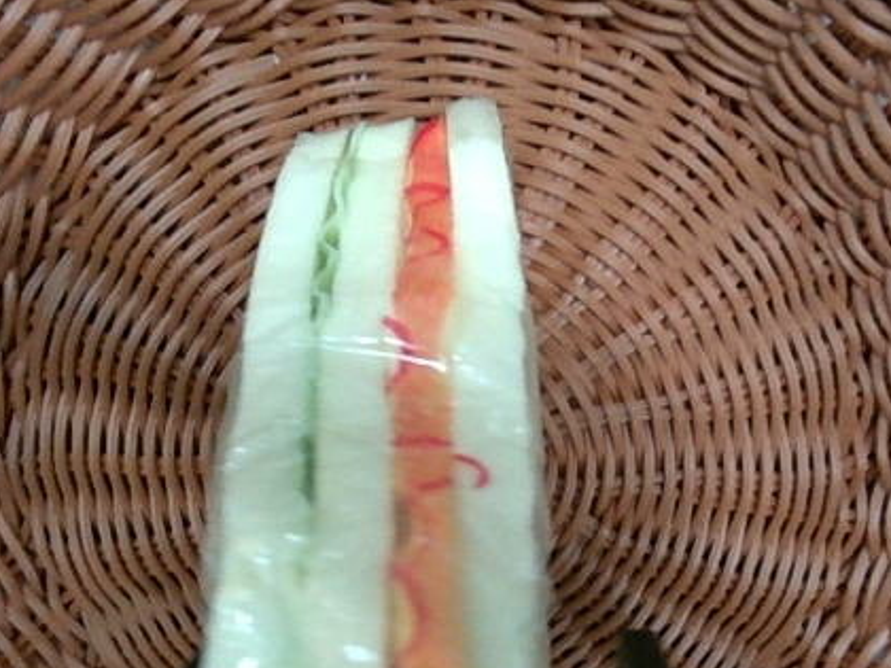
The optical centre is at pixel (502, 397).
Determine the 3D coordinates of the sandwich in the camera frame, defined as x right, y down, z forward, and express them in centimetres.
(-1.9, 2.6, 13.2)
